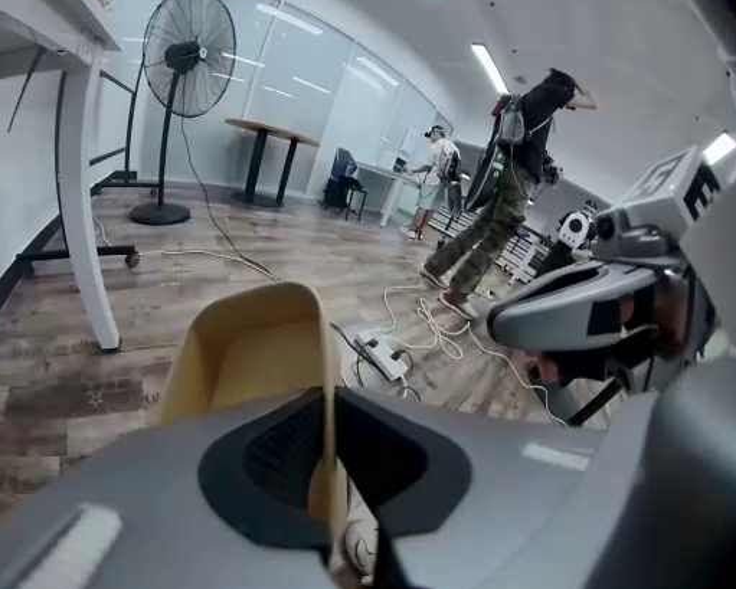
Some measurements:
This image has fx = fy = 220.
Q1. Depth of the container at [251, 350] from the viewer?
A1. The depth of the container at [251, 350] is 15.2cm.

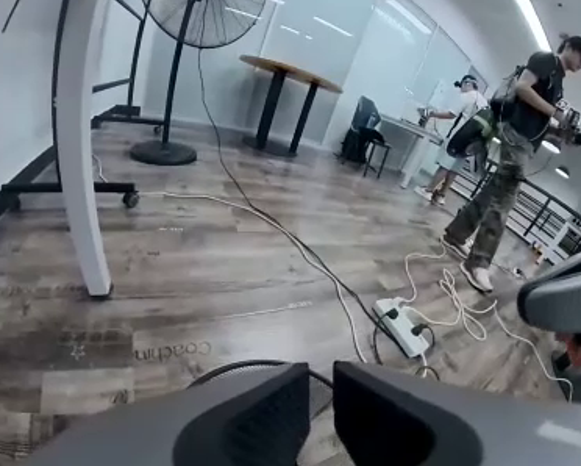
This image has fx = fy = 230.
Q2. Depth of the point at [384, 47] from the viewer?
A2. The depth of the point at [384, 47] is 253.6cm.

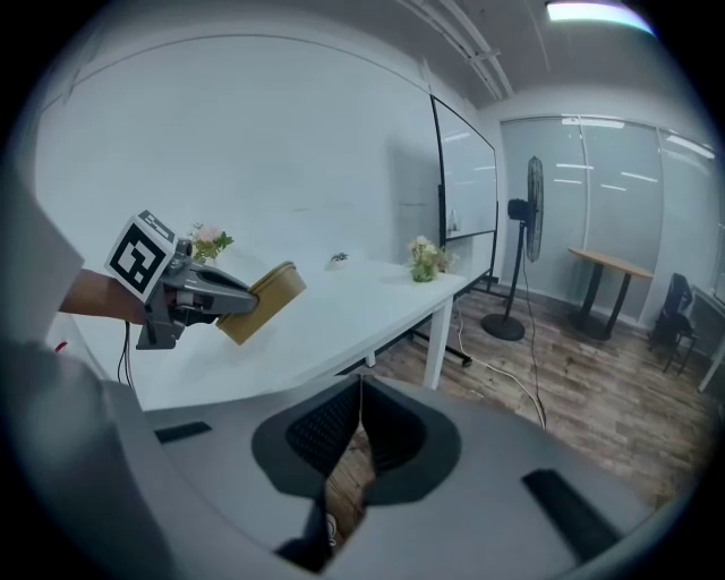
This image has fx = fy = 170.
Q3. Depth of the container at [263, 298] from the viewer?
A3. The depth of the container at [263, 298] is 22.8cm.

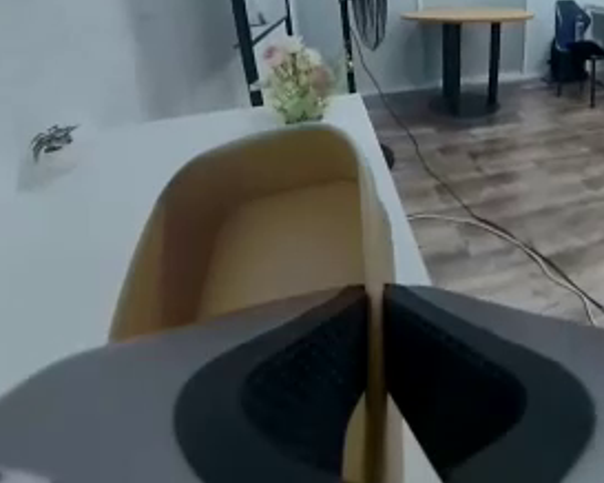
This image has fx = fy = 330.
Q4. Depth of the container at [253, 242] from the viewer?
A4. The depth of the container at [253, 242] is 17.9cm.

